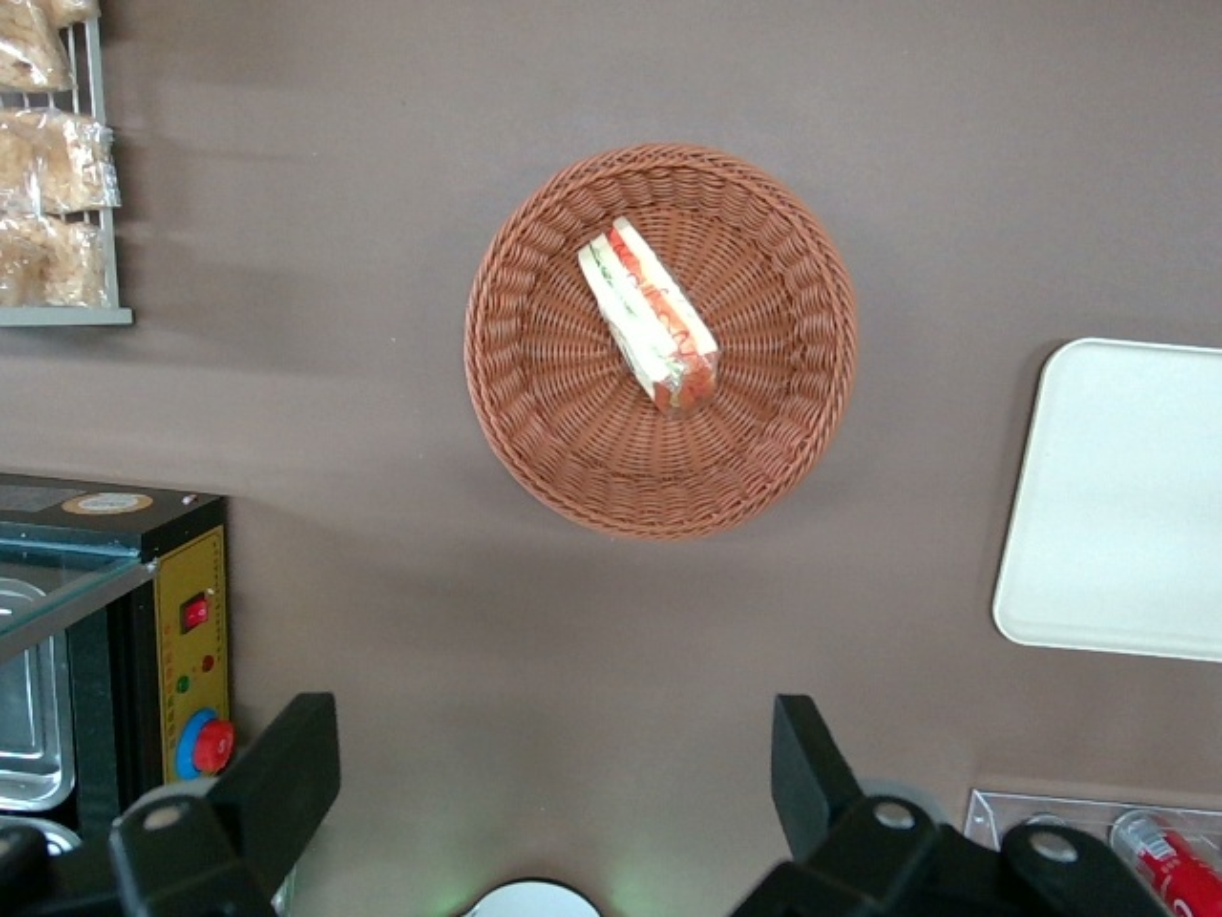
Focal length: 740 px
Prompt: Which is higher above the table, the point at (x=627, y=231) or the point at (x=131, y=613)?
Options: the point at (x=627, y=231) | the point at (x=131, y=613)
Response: the point at (x=131, y=613)

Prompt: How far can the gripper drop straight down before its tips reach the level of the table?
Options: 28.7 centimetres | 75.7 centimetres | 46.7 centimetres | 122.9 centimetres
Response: 46.7 centimetres

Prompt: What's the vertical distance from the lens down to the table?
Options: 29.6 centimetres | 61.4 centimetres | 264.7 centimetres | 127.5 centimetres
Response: 61.4 centimetres

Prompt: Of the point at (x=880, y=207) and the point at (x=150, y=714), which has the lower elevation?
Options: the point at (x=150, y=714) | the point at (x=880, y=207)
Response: the point at (x=880, y=207)

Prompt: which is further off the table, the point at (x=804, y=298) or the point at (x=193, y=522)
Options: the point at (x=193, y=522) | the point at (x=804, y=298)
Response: the point at (x=193, y=522)

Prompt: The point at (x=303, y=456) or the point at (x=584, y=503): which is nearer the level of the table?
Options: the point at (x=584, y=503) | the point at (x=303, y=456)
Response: the point at (x=303, y=456)

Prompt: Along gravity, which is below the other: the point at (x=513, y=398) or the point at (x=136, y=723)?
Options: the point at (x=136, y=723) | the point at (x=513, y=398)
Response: the point at (x=513, y=398)

